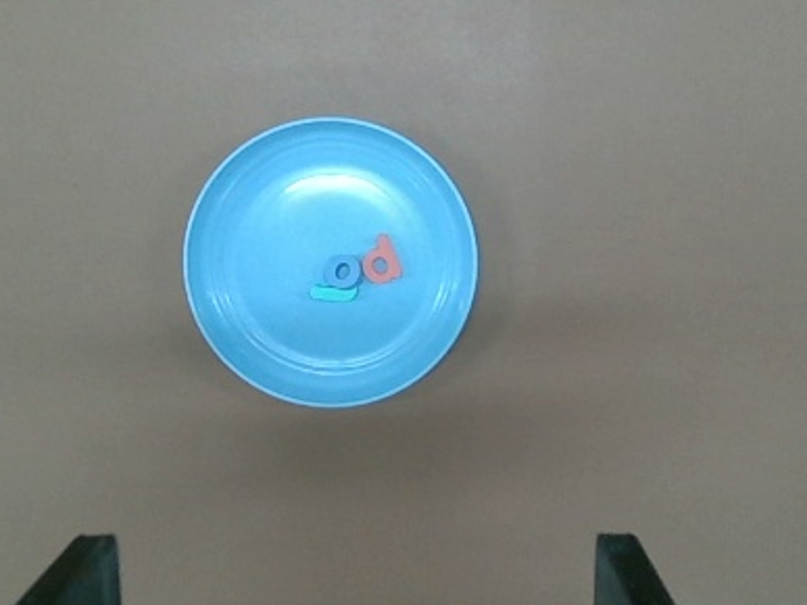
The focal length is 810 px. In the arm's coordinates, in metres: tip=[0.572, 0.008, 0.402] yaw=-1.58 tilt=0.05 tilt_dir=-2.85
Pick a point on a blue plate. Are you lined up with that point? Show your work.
Blue plate: at (238, 195)
Spot straight below the gripper: (387, 255)
Gap right in the picture: about -0.100 m
Gap up in the picture: about 0.044 m
Picture right, in the arm's axes = (cos(yaw), sin(yaw)) = (cos(-1.58), sin(-1.58)) = (-0.009, -1.000)
Picture up, in the arm's axes = (-sin(yaw), cos(yaw)) = (1.000, -0.009)
Move = gap right * picture right + gap up * picture up = -0.100 * (-0.009, -1.000) + 0.044 * (1.000, -0.009) = (0.045, 0.100) m
Goal = tip + move = (0.572, 0.008) + (0.045, 0.100) = (0.617, 0.108) m
Length of the move = sqrt(0.045^2 + 0.100^2) = 0.110 m
Lined up (within 0.02 m)? 0.110 >= 0.02, so no
